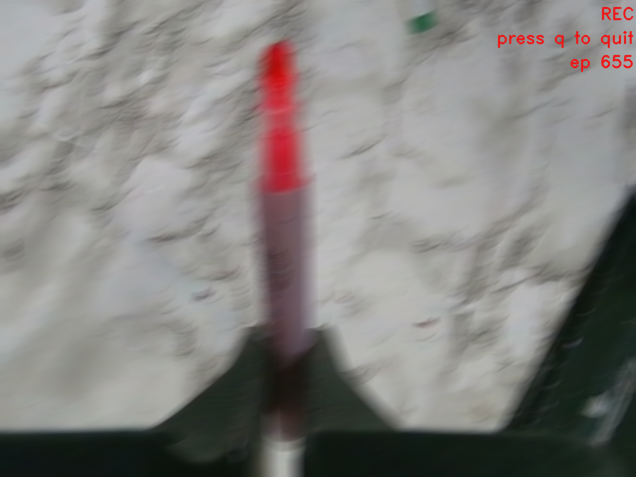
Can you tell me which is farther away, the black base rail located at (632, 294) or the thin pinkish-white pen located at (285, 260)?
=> black base rail
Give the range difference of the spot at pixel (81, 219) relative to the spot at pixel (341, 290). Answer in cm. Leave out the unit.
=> -5.5
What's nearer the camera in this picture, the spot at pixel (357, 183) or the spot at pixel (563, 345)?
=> spot at pixel (357, 183)
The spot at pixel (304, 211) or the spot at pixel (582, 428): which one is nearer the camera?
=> spot at pixel (304, 211)
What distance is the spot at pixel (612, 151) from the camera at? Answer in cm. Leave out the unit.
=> 40.0
